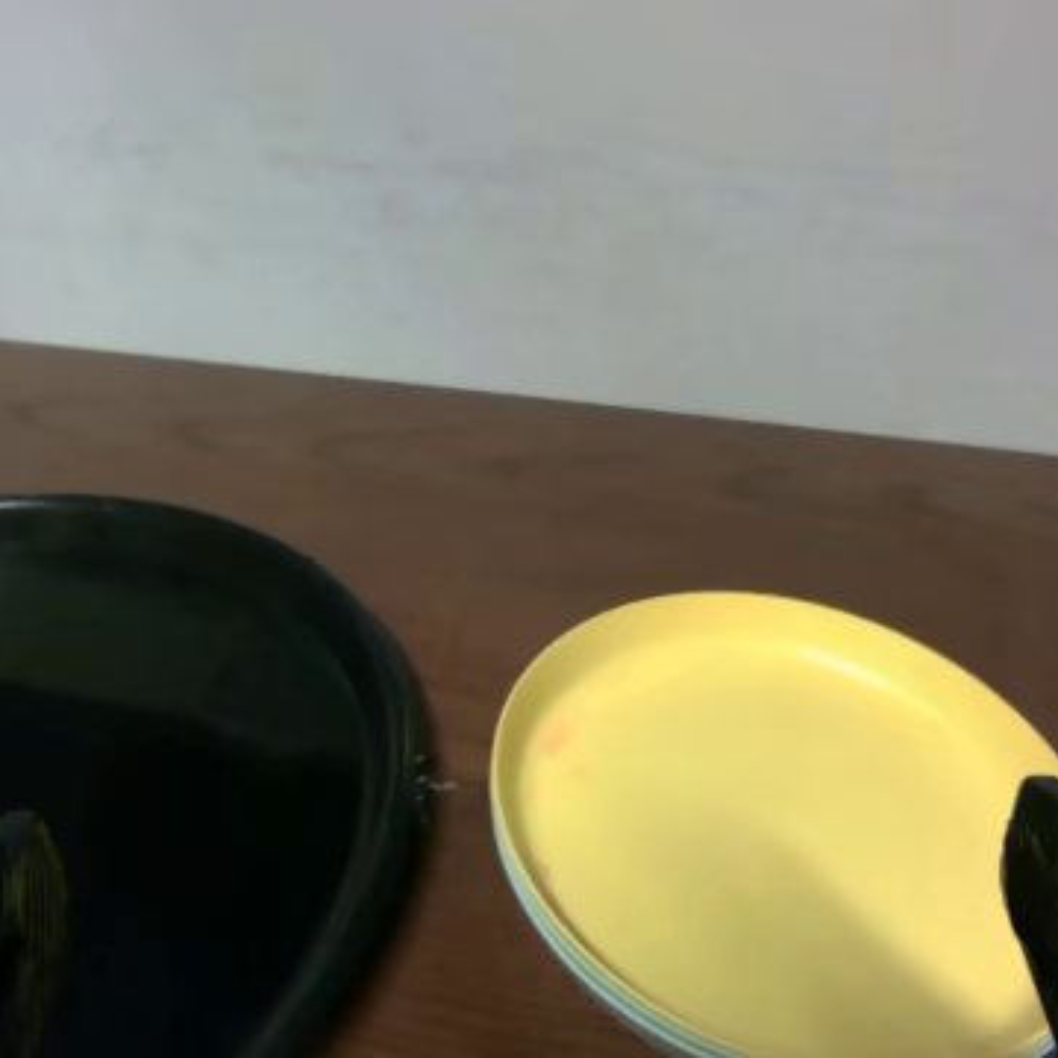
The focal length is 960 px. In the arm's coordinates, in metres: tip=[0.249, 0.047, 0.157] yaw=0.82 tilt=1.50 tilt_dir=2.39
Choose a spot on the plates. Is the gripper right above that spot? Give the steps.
Plates: pixel (765, 839)
Going straight down, the gripper lands: below the image
Error right in the image ≈ 0.088 m
Error up in the image ≈ 0.157 m
Image right, in the arm's axes = (cos(yaw), sin(yaw)) = (cos(0.82), sin(0.82)) = (0.682, 0.731)
Image up, in the arm's axes = (-sin(yaw), cos(yaw)) = (-0.731, 0.682)
Move = error right × image right + error up × image up = 0.088 × (0.682, 0.731) + 0.157 × (-0.731, 0.682) = (-0.055, 0.171) m
Goal = tip + move = (0.249, 0.047) + (-0.055, 0.171) = (0.194, 0.218) m
Length of the move = √((-0.055)² + 0.171²) = 0.180 m
Lined up (within 0.02 m)? 0.180 ≥ 0.02, so no
